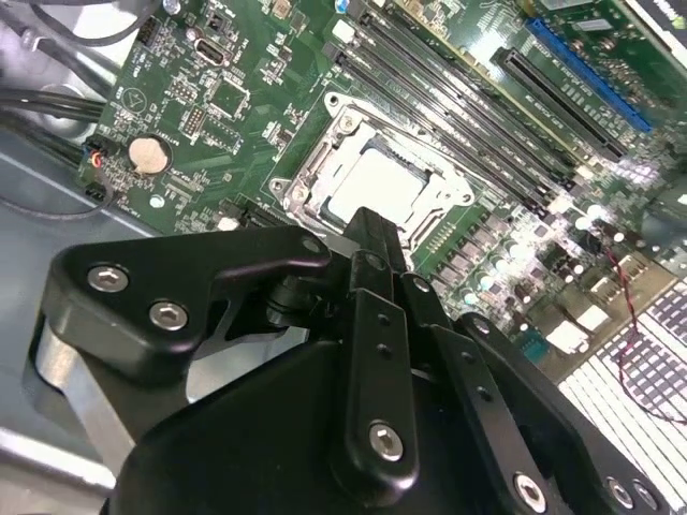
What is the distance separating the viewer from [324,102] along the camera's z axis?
22.4cm

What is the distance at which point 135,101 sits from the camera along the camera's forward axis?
222 mm

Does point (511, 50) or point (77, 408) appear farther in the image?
point (511, 50)

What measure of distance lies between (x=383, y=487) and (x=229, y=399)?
2.7 centimetres

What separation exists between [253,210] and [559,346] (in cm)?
20.7

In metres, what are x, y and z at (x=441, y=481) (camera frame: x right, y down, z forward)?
(0.016, 0.036, 0.068)

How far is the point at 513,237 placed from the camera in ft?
0.87

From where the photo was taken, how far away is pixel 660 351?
312 millimetres

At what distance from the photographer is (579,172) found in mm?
226

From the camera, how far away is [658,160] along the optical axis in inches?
9.66

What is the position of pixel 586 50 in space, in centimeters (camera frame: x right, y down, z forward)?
(11.3, -9.5, 19.4)

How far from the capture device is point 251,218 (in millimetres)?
246

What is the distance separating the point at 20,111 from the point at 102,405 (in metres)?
0.25

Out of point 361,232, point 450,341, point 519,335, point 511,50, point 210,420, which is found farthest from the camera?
point 519,335

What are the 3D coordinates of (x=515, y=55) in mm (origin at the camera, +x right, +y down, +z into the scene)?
(86, -99, 209)

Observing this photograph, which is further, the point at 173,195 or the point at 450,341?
the point at 173,195

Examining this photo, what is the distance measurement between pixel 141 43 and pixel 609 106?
249 mm

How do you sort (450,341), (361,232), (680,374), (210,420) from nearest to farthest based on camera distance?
(210,420) < (450,341) < (361,232) < (680,374)

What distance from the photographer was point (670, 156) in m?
0.24

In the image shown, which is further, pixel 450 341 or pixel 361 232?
pixel 361 232

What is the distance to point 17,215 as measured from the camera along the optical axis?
0.20m

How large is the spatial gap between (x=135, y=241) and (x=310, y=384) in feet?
0.14

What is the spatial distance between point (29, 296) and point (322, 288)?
0.14 m
